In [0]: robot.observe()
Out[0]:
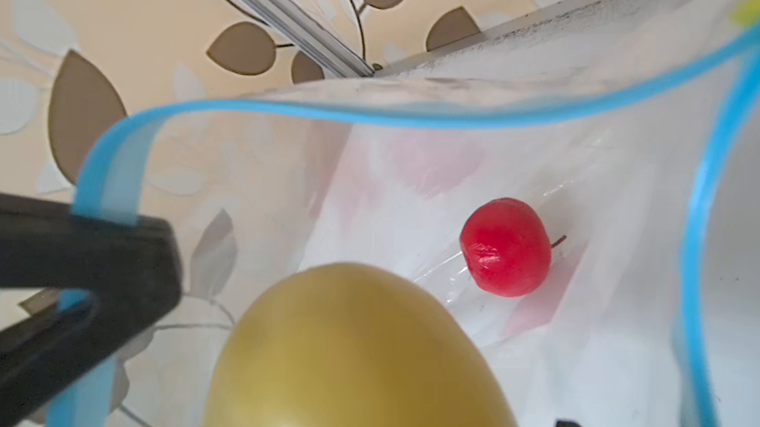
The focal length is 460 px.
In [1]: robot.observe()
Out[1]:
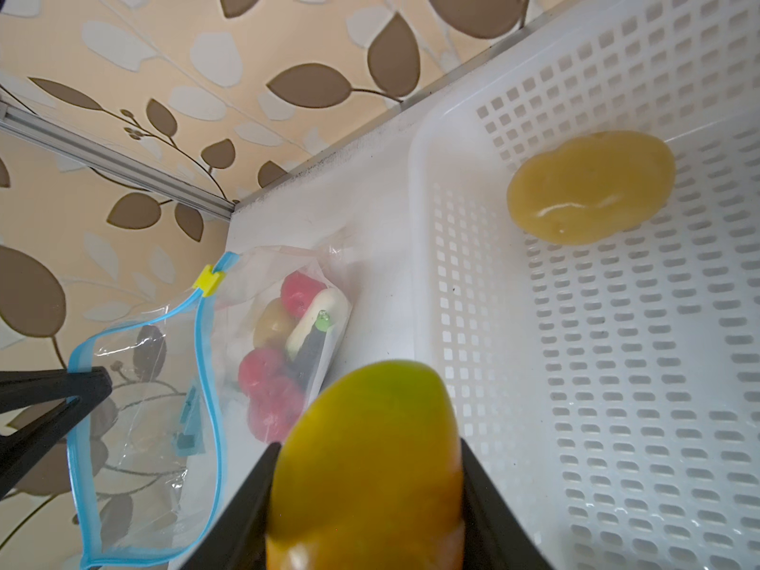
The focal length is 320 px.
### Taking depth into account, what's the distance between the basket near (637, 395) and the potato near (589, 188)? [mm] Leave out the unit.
127

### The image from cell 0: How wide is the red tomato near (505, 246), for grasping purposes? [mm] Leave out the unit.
65

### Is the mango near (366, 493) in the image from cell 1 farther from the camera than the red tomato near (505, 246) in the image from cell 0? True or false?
false

